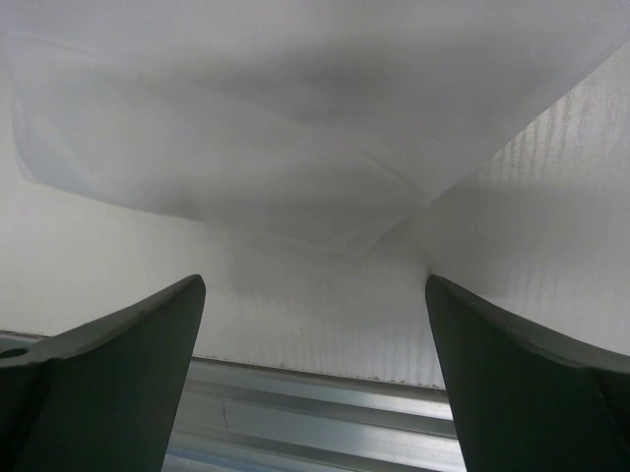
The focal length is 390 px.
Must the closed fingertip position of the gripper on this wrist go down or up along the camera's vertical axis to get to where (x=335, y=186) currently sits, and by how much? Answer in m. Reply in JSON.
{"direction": "up", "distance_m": 0.039}

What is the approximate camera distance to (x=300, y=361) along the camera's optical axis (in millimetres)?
178

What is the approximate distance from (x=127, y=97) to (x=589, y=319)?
0.661ft

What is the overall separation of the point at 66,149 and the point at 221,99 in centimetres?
8.6

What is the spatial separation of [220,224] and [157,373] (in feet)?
0.246

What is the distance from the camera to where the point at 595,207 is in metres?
0.127

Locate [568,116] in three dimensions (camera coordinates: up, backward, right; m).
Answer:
(0.040, -0.122, 0.081)

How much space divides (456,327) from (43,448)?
107 mm

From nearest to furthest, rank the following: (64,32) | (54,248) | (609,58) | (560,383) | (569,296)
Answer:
(560,383) < (609,58) < (569,296) < (64,32) < (54,248)

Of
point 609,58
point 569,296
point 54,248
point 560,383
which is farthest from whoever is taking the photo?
point 54,248

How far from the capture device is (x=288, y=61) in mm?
139

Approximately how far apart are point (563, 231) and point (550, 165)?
0.077ft

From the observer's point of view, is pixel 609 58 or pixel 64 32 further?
pixel 64 32

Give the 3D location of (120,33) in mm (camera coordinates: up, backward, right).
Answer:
(84, -153, -79)

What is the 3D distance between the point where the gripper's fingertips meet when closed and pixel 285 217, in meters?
0.031

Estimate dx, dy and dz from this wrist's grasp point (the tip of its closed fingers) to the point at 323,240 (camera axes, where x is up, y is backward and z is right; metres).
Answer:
(0.018, -0.007, 0.004)

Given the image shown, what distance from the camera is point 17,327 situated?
22.8cm

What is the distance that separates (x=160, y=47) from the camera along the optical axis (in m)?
0.151

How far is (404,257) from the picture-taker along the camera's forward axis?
5.89 inches

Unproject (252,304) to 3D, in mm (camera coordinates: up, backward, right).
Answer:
(-29, -175, -29)

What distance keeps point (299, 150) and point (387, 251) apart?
52mm

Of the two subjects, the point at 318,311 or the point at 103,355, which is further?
the point at 318,311

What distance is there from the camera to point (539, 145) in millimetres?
126

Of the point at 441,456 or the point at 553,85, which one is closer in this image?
the point at 553,85

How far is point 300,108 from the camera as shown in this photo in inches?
5.64

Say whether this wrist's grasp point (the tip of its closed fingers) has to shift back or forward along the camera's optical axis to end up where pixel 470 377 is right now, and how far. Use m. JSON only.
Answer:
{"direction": "back", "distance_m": 0.040}

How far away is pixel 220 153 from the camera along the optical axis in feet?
0.517
